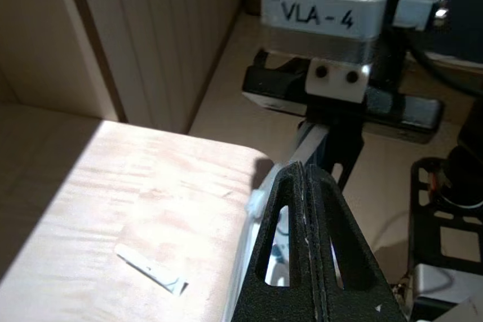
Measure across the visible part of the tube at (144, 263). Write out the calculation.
Actual size ≈ 7.4 cm
Edge pixels: (118, 245), (182, 289)
Apparent size = √((182 − 118)² + (289 − 245)²) = 78 px
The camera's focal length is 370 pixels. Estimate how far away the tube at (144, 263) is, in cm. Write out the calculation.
Distance = focal length × actual size ÷ apparent size = 370 × 7.4 ÷ 78 = 35.1 cm
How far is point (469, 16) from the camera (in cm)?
118.3
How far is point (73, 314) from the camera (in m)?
0.312
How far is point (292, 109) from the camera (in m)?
0.217
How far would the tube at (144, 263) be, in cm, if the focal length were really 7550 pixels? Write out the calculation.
Distance = focal length × actual size ÷ apparent size = 7550 × 7.4 ÷ 78 = 716.3 cm
